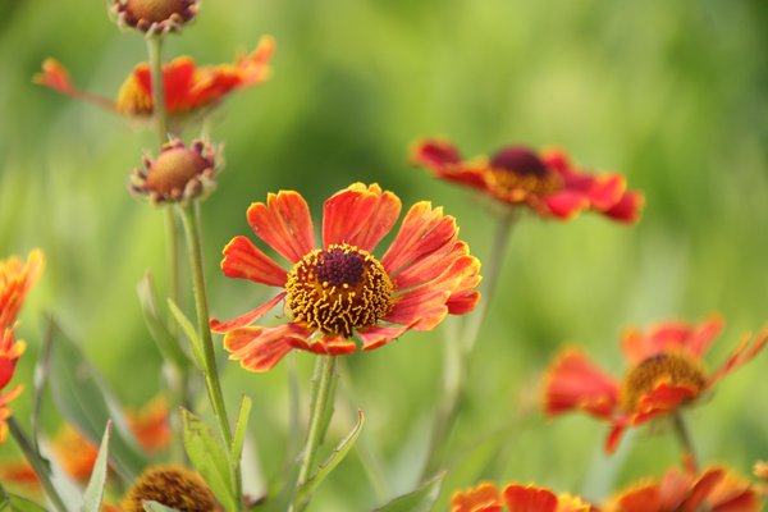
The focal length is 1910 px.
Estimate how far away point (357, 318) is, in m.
0.339
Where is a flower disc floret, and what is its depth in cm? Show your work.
Pixel: (338, 289)
Edge pixels: (286, 289), (392, 291)
Span in the image = √((392 − 286)² + (291 − 289)²) = 106 px
True span ≈ 1.9 cm
Depth = focal length × true span ÷ span in the image = 1910 × 1.9 ÷ 106 = 34.2 cm
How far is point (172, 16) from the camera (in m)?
0.354
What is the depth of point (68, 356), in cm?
41.6
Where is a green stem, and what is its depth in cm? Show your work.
Pixel: (206, 330)
Edge pixels: (186, 205), (240, 504)
Span in the image = √((240 − 186)² + (504 − 205)²) = 304 px
True span ≈ 5.2 cm
Depth = focal length × true span ÷ span in the image = 1910 × 5.2 ÷ 304 = 32.7 cm
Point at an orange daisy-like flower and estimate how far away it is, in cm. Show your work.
Pixel: (347, 275)
Edge pixels: (211, 321), (467, 252)
Span in the image = √((467 − 211)² + (321 − 252)²) = 265 px
True span ≈ 4.8 cm
Depth = focal length × true span ÷ span in the image = 1910 × 4.8 ÷ 265 = 34.6 cm
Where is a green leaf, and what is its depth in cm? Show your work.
Pixel: (91, 403)
Edge pixels: (53, 324), (137, 475)
Span in the image = √((137 − 53)² + (475 − 324)²) = 173 px
True span ≈ 3.7 cm
Depth = focal length × true span ÷ span in the image = 1910 × 3.7 ÷ 173 = 40.8 cm
